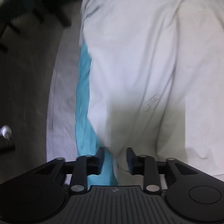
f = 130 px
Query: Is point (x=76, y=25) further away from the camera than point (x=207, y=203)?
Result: yes
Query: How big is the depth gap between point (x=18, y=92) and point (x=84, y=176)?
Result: Approximately 0.779 meters.
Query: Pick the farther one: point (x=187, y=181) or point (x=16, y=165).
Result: The farther one is point (x=16, y=165).
